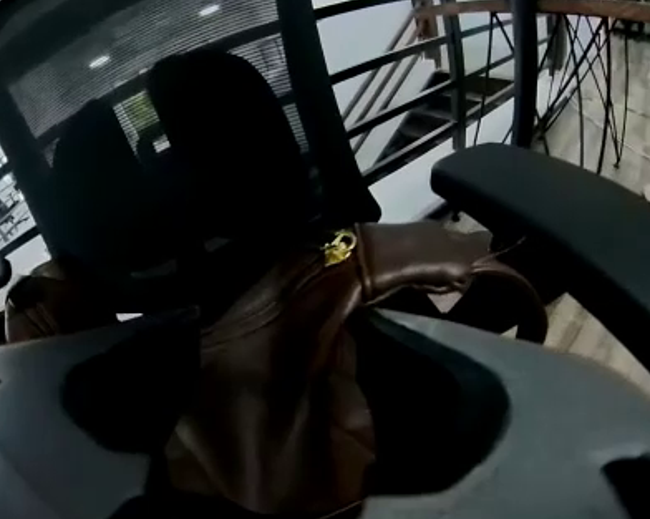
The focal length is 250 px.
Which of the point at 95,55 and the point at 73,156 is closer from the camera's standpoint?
the point at 95,55

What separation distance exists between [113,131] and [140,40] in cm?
10.9

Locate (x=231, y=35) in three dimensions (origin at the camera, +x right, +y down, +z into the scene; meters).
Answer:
(-0.088, -0.226, 0.175)

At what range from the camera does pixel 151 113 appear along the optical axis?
19.2 centimetres

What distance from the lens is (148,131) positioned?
0.657ft

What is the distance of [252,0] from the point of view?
0.523 feet

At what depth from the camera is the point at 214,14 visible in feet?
0.516

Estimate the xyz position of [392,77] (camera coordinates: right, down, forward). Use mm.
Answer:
(793, -1818, 2160)

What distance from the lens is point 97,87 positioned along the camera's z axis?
15.6 cm

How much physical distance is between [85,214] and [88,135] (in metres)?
0.101

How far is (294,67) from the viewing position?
20.6 cm

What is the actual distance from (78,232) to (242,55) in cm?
30.1

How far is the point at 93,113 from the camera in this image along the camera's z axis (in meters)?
0.168

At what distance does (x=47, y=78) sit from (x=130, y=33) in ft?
0.417

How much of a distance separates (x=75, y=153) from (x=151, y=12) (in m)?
0.190

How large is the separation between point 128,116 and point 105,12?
133 millimetres

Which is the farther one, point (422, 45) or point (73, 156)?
point (422, 45)

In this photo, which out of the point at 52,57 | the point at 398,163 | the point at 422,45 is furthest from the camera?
the point at 398,163

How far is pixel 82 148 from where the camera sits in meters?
0.181

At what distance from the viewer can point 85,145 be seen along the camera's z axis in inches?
7.12

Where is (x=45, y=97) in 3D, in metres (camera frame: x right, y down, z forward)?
(-0.326, -0.171, 0.135)

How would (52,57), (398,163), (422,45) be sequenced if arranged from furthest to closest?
(398,163) → (422,45) → (52,57)

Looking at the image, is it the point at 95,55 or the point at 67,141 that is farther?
the point at 67,141
